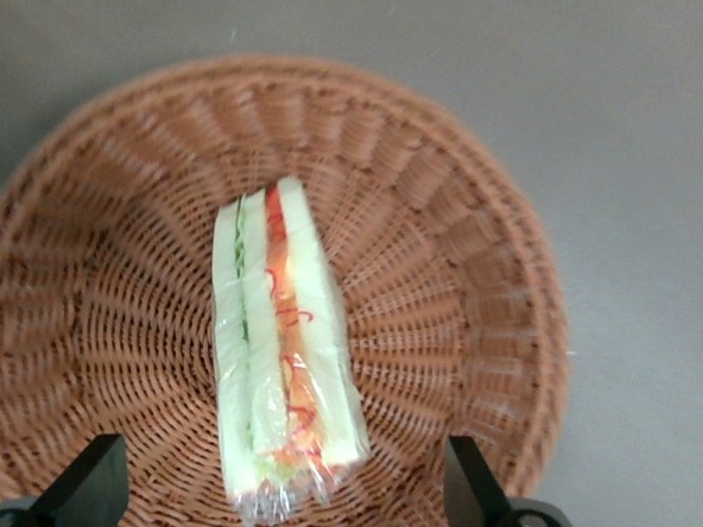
How far is point (495,99) from where the picture was taken? 12.3 inches
How far does point (293,340) lie from the point of view of this shot? 8.3 inches
What's the depth of point (248,301) in this frame? 9.0 inches
